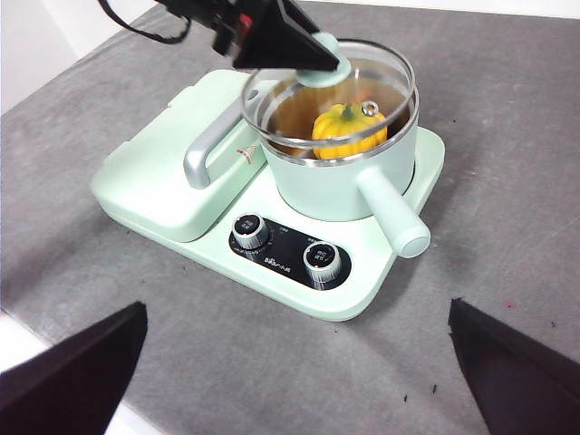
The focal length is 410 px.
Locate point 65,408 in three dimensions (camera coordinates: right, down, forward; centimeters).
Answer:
(-4.9, 4.1, 8.7)

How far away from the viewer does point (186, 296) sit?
1.491 feet

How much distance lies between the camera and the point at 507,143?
0.506m

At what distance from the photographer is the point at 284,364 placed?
38.6 centimetres

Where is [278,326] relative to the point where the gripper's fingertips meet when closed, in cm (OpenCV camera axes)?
(-2.0, 8.2, 28.8)

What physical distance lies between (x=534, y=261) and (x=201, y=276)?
0.349 meters

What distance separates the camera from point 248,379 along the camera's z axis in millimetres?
385

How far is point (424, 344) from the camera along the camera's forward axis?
373 millimetres

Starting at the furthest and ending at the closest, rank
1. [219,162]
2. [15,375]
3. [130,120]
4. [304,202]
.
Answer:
[130,120], [219,162], [304,202], [15,375]

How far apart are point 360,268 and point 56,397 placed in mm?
307

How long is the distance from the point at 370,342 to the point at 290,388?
85 mm

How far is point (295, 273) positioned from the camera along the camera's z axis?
1.248 ft

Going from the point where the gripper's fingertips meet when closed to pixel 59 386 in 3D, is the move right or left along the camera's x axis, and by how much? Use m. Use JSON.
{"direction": "left", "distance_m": 0.050}

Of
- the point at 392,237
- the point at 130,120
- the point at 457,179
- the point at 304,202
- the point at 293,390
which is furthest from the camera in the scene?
the point at 130,120

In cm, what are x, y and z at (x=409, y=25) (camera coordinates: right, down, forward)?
(19.7, -33.5, 72.2)

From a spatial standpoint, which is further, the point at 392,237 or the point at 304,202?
the point at 304,202

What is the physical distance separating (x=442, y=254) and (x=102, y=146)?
21.56 inches

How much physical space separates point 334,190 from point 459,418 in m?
0.214

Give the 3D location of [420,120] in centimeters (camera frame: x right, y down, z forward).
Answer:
(17.0, -13.2, 56.3)

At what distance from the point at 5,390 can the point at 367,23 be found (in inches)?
31.66

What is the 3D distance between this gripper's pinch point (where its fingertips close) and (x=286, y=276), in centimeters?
25.9

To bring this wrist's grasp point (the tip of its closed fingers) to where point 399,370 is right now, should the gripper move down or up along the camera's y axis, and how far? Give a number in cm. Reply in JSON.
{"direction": "down", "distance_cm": 10.7}

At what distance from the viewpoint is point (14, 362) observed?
445 mm

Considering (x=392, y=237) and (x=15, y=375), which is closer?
(x=15, y=375)

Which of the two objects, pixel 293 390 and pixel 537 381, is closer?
pixel 537 381

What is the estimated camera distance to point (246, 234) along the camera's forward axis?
1.311ft

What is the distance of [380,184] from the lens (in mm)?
350
